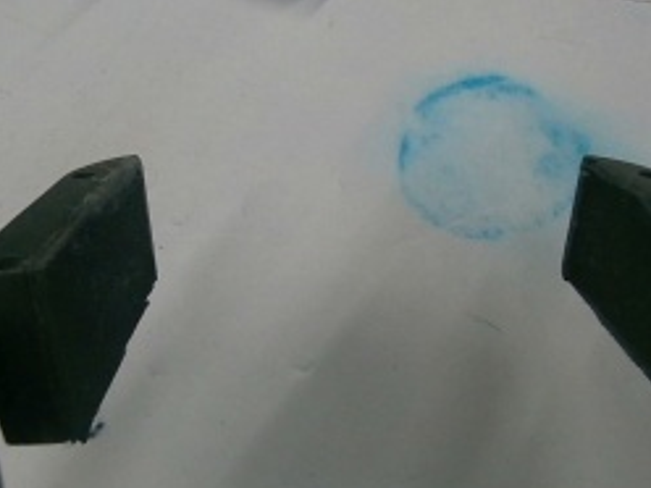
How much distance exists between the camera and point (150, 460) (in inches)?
4.87

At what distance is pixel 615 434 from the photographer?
0.345 feet

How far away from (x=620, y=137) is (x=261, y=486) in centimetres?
11.2

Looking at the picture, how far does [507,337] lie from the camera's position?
4.65 inches

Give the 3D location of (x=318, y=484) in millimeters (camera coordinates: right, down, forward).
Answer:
(-1, 47, 114)

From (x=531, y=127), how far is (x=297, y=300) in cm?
7.2

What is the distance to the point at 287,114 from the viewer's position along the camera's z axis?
16.1 cm

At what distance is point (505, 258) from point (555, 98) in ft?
0.154

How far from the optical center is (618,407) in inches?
4.22

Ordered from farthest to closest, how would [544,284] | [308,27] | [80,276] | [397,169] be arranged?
1. [308,27]
2. [397,169]
3. [544,284]
4. [80,276]

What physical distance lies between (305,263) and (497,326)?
0.046 m

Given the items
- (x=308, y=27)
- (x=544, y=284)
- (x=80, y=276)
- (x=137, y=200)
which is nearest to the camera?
(x=80, y=276)

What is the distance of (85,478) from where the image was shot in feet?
0.411

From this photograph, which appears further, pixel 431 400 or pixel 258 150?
pixel 258 150

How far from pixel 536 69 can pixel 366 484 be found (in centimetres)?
11.0

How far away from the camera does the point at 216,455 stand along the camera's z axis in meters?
0.121

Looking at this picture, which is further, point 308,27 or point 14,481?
point 308,27

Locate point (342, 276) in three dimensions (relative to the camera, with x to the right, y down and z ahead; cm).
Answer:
(0.4, 0.8, 13.4)

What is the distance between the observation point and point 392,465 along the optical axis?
4.41 inches

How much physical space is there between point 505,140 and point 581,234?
0.050 metres

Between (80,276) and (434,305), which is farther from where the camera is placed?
(434,305)

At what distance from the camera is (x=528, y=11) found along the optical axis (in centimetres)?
15.8

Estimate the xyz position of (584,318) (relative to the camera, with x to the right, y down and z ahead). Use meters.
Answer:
(0.053, 0.015, 0.116)
